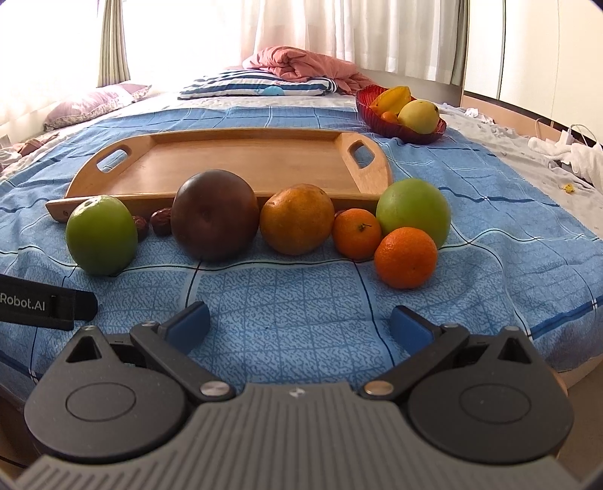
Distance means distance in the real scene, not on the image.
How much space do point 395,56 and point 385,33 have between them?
0.167 m

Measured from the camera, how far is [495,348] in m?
0.064

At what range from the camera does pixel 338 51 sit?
4.744ft

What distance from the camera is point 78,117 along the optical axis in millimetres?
926

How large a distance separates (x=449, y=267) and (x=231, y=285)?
15.1 cm

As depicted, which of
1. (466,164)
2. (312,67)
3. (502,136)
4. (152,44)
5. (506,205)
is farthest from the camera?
(152,44)

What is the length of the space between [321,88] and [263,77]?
0.261m

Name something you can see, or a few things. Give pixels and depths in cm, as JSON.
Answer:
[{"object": "blue cloth", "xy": [283, 301], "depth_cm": 15.8}, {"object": "wooden tray", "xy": [234, 161], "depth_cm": 34.0}]

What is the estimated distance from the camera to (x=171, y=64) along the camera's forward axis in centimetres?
141.7

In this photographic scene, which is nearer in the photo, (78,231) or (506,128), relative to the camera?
(78,231)

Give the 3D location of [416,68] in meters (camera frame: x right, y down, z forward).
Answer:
(0.773, -1.125, 1.476)

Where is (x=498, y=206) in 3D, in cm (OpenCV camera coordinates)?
(25.7, -4.3, 29.2)

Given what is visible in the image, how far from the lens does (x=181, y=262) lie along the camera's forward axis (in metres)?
0.185

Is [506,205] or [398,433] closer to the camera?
[398,433]

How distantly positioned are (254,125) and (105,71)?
1496 mm

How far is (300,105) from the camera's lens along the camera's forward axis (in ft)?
2.910

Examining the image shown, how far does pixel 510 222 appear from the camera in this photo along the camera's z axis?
0.248m

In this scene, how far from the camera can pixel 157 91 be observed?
1507 millimetres
